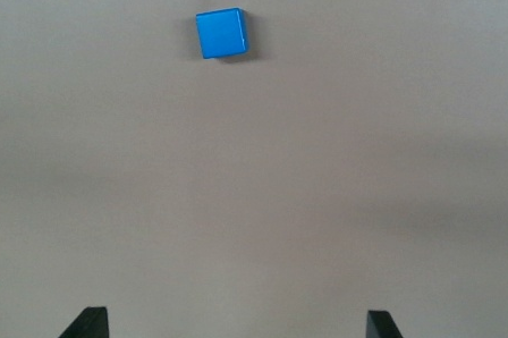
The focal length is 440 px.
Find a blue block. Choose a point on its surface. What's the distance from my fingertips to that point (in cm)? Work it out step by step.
Where the fingertips would meet: pixel (242, 320), depth ≈ 16.4 cm
Blue block: pixel (221, 28), depth ≈ 48.3 cm
Ahead = object depth − fingertip depth = 48.3 − 16.4 = 31.9 cm
Right of the fingertips ≈ -4.4 cm
Down from the fingertips ≈ -20.5 cm
Total distance = √(ahead² + right² + down²) = √(31.9² + (-4.4)² + (-20.5)²) = 38.2 cm
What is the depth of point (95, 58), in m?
0.552
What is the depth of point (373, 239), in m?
0.613
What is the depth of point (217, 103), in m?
0.564
